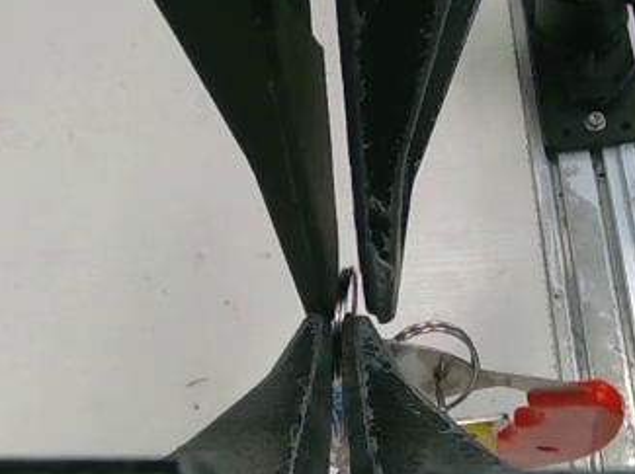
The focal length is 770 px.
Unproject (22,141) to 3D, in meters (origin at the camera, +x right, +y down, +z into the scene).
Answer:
(-0.234, -0.076, 0.615)

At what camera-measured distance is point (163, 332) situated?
1.734 feet

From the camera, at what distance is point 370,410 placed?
0.095 metres

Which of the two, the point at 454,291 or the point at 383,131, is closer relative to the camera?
the point at 383,131

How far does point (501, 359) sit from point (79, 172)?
0.343 m

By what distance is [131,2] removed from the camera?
25.50 inches

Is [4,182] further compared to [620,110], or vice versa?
[4,182]

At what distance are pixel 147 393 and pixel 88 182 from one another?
174mm

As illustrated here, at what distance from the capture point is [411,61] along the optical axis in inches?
4.41

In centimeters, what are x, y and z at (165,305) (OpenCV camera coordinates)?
(-10.5, 4.7, 53.6)

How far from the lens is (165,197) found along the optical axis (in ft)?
1.866

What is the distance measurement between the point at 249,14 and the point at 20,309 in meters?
0.501

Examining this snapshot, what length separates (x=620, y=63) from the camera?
522 millimetres

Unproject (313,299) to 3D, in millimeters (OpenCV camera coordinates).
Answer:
(-1, 12, 147)

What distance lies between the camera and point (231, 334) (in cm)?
51.8

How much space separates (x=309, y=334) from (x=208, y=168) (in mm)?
452

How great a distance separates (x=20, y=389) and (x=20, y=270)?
9.0 cm

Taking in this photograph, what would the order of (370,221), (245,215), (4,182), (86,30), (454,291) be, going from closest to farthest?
(370,221)
(454,291)
(245,215)
(4,182)
(86,30)

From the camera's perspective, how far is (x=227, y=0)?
0.348 feet

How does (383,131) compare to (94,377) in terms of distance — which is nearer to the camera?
(383,131)

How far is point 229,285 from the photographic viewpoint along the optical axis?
0.531 m

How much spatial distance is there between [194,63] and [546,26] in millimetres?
449

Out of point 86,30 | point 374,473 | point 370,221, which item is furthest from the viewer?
point 86,30
